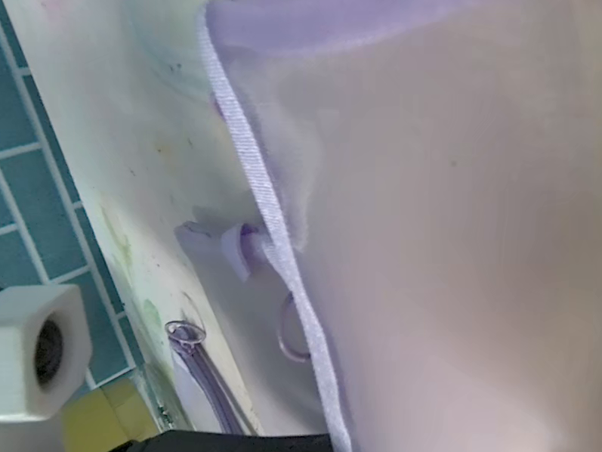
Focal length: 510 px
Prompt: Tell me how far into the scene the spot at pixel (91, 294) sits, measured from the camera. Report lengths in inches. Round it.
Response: 25 in

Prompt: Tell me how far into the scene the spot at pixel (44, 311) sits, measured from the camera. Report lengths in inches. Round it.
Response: 7 in

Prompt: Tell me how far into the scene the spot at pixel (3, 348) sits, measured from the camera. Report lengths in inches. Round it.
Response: 6 in

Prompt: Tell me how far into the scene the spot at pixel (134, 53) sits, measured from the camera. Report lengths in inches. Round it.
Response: 10 in

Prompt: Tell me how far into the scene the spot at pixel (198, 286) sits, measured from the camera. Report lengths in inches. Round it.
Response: 13 in

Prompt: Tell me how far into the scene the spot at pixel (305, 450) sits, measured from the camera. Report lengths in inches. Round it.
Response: 8 in

